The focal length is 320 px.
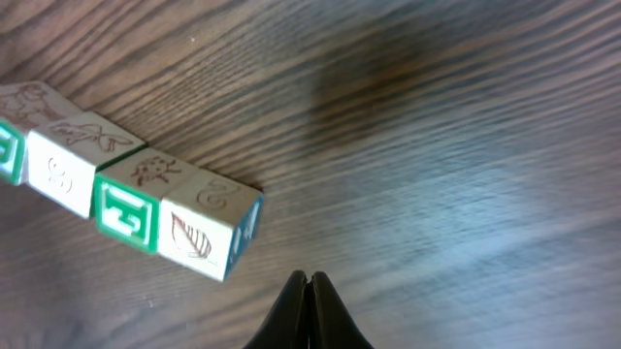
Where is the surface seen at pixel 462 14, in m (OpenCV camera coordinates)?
(0.047, -0.049, 0.095)

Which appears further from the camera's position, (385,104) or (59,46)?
(59,46)

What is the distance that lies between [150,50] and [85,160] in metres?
0.050

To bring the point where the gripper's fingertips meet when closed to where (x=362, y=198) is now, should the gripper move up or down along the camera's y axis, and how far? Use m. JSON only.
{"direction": "up", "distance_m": 0.024}

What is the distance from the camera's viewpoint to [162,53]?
0.126 metres

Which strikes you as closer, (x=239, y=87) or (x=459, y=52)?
(x=459, y=52)

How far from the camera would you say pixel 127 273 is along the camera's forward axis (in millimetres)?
193

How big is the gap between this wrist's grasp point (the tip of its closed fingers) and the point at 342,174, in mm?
50

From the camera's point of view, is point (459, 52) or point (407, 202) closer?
point (459, 52)

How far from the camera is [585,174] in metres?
0.105

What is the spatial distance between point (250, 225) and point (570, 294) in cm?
13.3

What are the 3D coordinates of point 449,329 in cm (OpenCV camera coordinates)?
(6.7, 7.4, 14.7)

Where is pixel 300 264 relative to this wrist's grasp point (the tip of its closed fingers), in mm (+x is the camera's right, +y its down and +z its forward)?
(-3, 10, 59)

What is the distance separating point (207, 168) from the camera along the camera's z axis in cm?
14.4

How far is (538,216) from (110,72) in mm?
182

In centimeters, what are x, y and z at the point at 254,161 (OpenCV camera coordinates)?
(-2.3, -0.5, 13.6)

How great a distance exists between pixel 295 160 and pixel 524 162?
83 mm

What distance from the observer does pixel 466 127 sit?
10.8 centimetres

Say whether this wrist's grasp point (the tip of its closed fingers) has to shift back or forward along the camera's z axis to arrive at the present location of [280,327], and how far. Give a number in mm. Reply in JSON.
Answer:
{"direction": "back", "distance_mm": 33}

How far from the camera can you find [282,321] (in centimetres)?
6.3

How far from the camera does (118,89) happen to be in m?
0.138

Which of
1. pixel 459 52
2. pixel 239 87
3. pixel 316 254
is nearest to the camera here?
pixel 459 52

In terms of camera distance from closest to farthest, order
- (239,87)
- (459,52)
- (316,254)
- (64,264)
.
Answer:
(459,52) → (239,87) → (316,254) → (64,264)

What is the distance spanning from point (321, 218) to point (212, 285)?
0.083 meters

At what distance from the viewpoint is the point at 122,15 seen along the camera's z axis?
4.83 inches

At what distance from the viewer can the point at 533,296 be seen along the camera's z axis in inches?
5.08

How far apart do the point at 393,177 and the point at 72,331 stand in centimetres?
27.5
